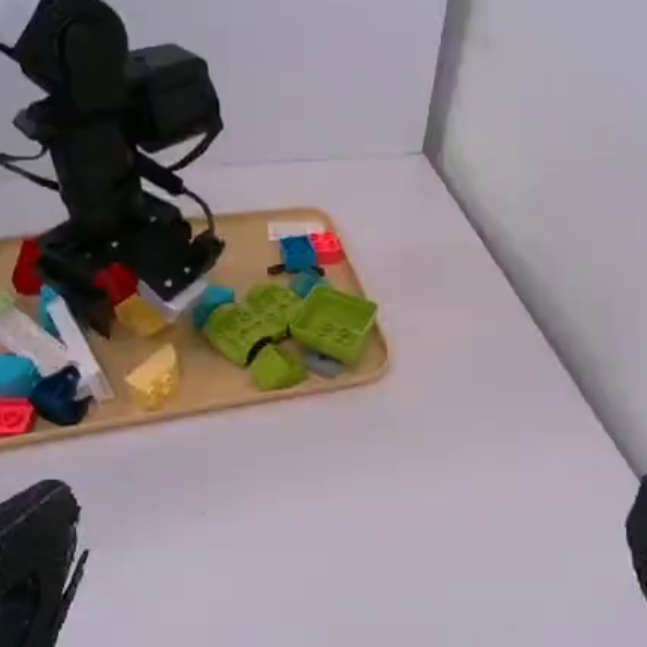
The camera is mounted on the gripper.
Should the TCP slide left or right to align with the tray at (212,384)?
left
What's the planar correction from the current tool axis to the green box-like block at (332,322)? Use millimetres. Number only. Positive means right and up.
[-21, -185]
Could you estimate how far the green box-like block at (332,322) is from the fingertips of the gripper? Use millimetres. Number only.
446
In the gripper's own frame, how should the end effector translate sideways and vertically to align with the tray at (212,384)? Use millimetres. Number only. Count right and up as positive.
[-125, -221]
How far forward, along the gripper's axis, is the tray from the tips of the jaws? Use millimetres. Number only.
356
